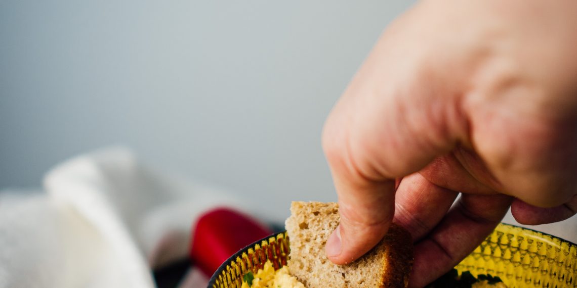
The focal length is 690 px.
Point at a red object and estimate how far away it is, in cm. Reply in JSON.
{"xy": [222, 237], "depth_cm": 38.9}
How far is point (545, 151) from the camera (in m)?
0.171
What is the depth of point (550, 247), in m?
0.232
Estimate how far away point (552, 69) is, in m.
0.164
